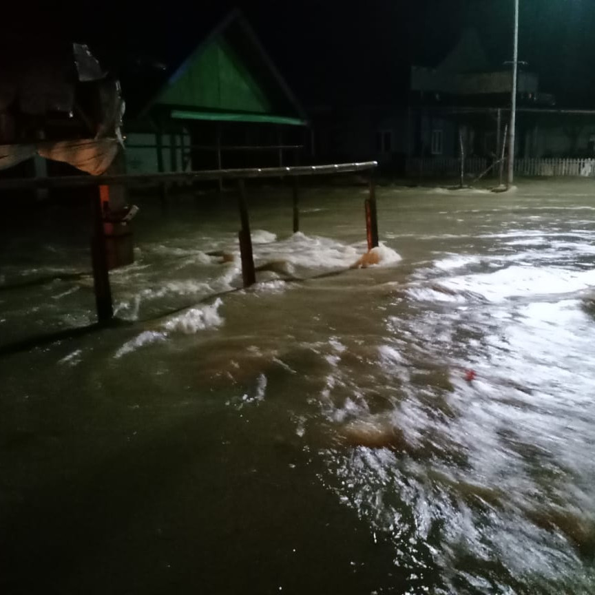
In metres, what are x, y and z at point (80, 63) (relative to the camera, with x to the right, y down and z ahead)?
(-2.86, -3.09, 8.98)

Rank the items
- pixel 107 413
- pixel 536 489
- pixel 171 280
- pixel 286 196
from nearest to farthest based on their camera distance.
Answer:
pixel 536 489
pixel 107 413
pixel 171 280
pixel 286 196

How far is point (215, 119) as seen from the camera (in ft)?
73.9

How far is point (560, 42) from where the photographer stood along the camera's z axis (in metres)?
42.1

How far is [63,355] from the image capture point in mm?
5938

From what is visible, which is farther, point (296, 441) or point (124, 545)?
point (296, 441)

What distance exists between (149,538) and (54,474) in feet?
2.95

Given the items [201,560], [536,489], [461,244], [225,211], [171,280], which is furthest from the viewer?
[225,211]

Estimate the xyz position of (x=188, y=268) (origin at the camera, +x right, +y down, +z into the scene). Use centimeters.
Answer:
(-164, -43, 1018)

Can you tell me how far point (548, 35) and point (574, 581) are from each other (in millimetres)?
45434

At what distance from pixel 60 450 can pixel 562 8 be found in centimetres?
4520

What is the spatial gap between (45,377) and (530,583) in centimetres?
397

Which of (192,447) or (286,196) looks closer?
(192,447)

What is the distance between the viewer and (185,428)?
4.40 metres

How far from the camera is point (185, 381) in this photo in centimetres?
521

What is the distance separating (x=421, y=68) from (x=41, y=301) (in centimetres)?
3205

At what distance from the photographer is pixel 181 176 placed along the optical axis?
748 centimetres

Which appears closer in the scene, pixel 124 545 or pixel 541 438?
pixel 124 545

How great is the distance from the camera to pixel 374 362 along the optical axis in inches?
222

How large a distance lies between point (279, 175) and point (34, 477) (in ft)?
18.6

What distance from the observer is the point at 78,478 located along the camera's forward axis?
149 inches

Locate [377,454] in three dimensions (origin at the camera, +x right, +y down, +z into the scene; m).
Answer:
(0.47, 0.93, 4.02)

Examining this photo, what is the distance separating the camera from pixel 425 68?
36.4 metres
